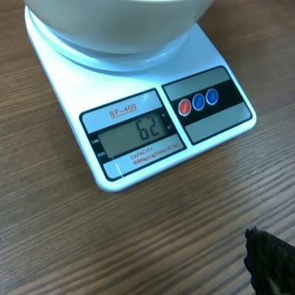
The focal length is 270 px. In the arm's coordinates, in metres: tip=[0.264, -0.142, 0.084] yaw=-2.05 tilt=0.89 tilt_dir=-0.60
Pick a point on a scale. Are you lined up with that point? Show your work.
Scale: at (144, 123)
Going straight down, the gripper lands at: (105, 255)
Gap right in the picture: about 0.024 m
Gap up in the picture: about 0.094 m
Picture right, in the arm's axes = (cos(yaw), sin(yaw)) = (cos(-2.05), sin(-2.05)) = (-0.461, -0.887)
Picture up, in the arm's axes = (-sin(yaw), cos(yaw)) = (0.887, -0.461)
Move = gap right * picture right + gap up * picture up = 0.024 * (-0.461, -0.887) + 0.094 * (0.887, -0.461) = (0.072, -0.065) m
Target = tip + move = (0.264, -0.142) + (0.072, -0.065) = (0.336, -0.207) m
Distance to move = sqrt(0.072^2 + (-0.065)^2) = 0.097 m
Lined up (within 0.02 m)? 0.097 >= 0.02, so no
